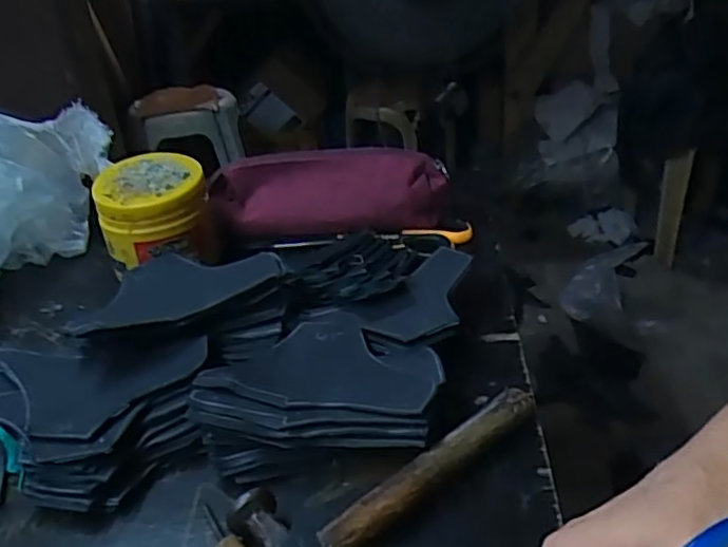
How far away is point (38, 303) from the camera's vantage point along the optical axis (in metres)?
0.602

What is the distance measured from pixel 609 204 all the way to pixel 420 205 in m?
1.473

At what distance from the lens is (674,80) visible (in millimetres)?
1542

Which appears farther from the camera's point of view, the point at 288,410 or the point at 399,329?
the point at 399,329

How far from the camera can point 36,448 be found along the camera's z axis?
1.280 ft

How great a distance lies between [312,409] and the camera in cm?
40.2

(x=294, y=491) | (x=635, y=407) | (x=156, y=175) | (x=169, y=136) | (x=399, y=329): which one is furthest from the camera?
(x=169, y=136)

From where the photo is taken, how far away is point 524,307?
5.745 ft

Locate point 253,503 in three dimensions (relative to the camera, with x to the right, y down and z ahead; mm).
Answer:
(-60, 124, 357)

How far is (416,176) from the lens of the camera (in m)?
0.623

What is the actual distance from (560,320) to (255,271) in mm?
1326

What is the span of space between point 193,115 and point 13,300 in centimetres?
125.1

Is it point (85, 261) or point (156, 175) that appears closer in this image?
point (156, 175)

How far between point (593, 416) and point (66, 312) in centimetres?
111.5

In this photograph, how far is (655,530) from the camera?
0.239 m

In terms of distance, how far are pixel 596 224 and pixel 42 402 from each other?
1.836 meters

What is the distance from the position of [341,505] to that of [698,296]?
1.519 metres

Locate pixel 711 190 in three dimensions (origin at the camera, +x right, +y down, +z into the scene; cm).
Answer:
(95.0, -22.6, 180.2)

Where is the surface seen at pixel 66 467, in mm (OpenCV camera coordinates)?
(-174, 114, 387)

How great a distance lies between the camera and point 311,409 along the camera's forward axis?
1.319 ft

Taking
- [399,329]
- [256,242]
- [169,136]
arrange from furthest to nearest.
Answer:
[169,136] → [256,242] → [399,329]

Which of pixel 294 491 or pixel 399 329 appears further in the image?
pixel 399 329

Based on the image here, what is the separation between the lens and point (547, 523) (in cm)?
36.3
